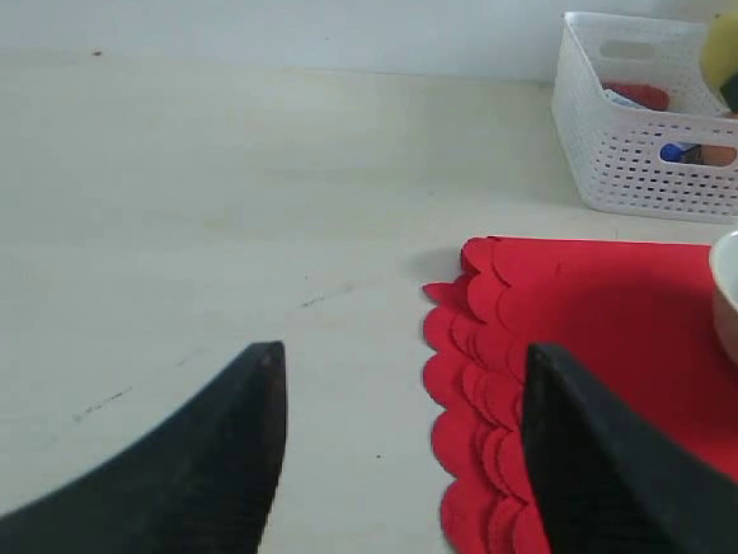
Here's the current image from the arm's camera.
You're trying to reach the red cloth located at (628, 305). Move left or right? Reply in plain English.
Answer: The red cloth located at (628, 305) is positioned to the gripper's right.
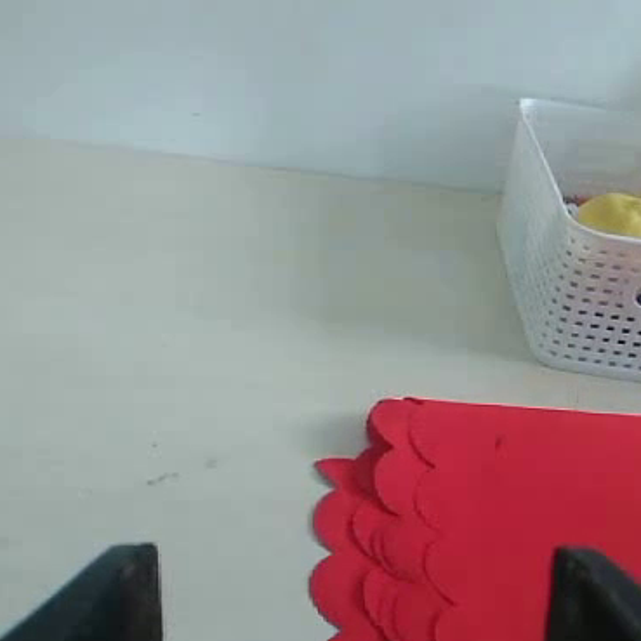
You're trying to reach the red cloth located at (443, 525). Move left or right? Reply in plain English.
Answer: The red cloth located at (443, 525) is positioned to the gripper's right.
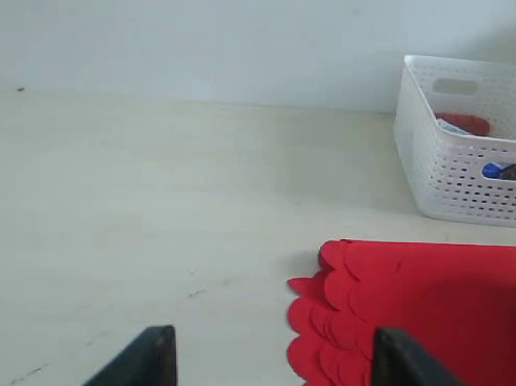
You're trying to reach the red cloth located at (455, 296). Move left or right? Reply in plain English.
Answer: The red cloth located at (455, 296) is positioned to the gripper's right.
